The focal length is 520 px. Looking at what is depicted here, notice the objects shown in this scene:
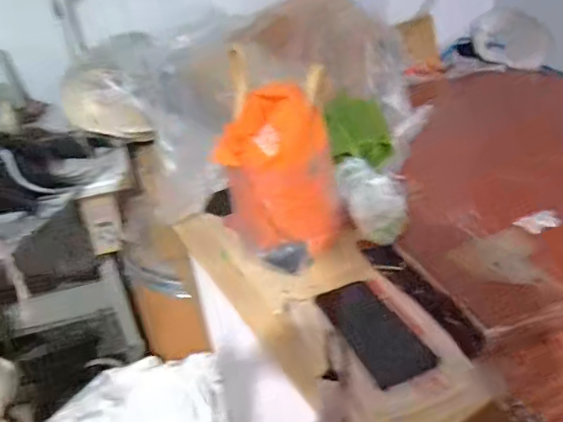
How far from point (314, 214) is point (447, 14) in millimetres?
1021

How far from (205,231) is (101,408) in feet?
1.284

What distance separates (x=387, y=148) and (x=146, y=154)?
1.632 feet

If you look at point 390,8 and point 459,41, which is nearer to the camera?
point 390,8

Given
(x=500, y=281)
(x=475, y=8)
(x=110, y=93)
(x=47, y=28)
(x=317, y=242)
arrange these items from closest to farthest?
(x=500, y=281) < (x=317, y=242) < (x=110, y=93) < (x=47, y=28) < (x=475, y=8)

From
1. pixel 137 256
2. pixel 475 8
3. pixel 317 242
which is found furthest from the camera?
pixel 475 8

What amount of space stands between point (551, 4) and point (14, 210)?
4.183 feet

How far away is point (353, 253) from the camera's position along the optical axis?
73.3cm

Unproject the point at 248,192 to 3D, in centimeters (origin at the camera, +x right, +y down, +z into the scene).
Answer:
(-4.3, -2.5, 68.3)

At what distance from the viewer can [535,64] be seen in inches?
52.41

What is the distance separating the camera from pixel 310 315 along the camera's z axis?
25.51 inches

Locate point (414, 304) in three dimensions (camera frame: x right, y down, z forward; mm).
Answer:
(162, 114, 630)

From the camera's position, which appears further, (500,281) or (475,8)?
(475,8)

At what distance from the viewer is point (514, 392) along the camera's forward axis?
52.4 cm

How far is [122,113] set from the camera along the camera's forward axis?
40.47 inches

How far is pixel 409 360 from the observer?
22.90 inches

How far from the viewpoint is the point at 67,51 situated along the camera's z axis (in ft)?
4.174

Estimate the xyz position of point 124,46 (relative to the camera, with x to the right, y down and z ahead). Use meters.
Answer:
(-0.361, -0.378, 1.189)

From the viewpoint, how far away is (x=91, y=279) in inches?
51.23

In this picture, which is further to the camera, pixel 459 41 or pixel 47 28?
pixel 459 41

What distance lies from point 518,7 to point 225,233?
1.041 metres

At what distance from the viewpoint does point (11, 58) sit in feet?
4.119

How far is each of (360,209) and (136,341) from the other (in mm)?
869
